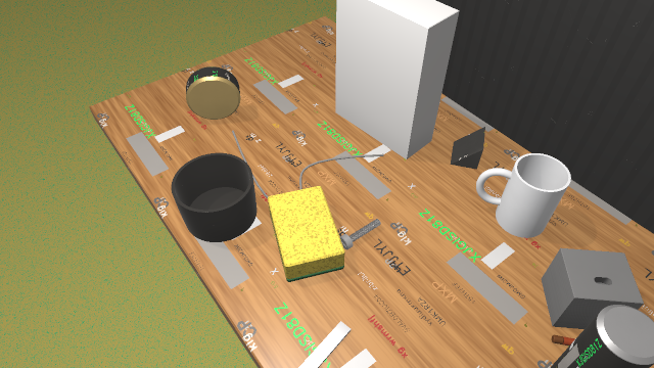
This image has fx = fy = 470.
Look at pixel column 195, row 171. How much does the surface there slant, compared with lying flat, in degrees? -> 89 deg
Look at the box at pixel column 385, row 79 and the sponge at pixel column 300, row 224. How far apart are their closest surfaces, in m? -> 0.153 m
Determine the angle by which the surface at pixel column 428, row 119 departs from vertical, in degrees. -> 0 deg
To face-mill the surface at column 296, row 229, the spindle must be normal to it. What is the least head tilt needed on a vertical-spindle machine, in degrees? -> 0 deg
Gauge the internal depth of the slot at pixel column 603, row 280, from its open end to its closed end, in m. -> 0.011 m
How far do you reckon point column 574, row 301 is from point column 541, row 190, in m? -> 0.130 m
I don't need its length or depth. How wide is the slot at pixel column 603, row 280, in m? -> 0.009 m
